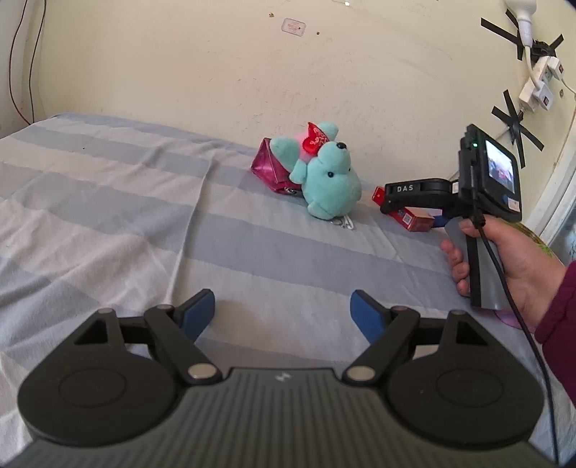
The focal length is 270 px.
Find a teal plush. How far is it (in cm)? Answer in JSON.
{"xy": [328, 179], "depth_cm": 26.6}
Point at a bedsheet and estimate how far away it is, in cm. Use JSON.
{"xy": [129, 216], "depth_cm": 19.4}
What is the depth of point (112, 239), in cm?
16.8
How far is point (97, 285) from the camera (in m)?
0.13
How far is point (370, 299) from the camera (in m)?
0.13
